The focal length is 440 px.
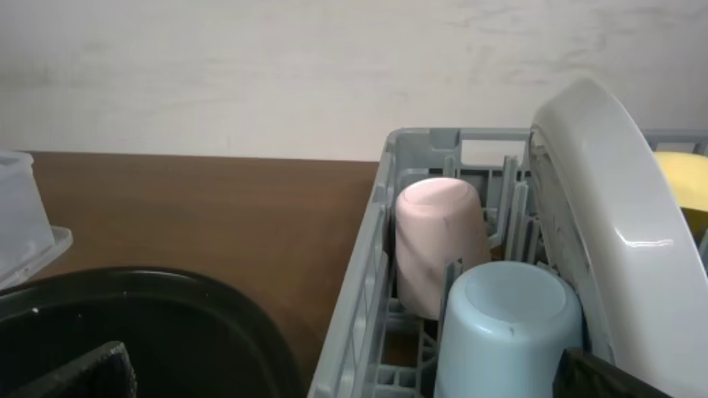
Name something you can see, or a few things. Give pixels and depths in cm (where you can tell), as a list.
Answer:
- rack wall (366, 300)
- blue cup (507, 336): 18.0 cm

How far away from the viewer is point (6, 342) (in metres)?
0.346

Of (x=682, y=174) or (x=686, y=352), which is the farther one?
(x=682, y=174)

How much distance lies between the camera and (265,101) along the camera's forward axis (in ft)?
2.084

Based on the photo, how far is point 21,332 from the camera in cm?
35.6

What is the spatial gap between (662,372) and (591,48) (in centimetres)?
49.9

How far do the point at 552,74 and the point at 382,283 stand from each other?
0.383 meters

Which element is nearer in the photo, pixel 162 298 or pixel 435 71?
pixel 162 298

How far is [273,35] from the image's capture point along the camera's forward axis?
58.9cm

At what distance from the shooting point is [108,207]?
1.839ft

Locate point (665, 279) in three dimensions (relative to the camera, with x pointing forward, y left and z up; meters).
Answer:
(0.123, -0.086, -0.022)

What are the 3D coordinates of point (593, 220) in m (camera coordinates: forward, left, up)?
(0.137, -0.074, -0.007)

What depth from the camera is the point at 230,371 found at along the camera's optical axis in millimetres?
310

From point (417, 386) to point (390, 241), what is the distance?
4.27 inches

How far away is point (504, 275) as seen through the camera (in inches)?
8.19

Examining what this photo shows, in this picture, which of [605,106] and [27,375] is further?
[27,375]

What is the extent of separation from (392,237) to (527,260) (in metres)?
0.139

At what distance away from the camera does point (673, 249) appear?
12.2cm
